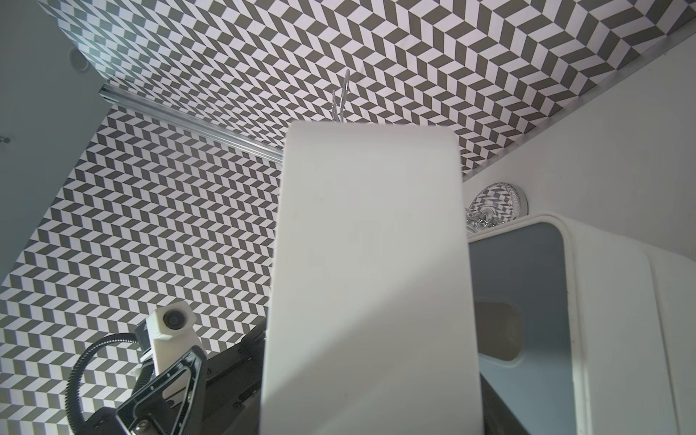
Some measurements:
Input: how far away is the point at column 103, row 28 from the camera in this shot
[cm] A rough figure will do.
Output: about 47 cm
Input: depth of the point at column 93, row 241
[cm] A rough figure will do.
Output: about 57 cm
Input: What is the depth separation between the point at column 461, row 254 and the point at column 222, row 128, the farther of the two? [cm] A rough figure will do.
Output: about 63 cm
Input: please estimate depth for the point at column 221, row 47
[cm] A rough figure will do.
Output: about 46 cm
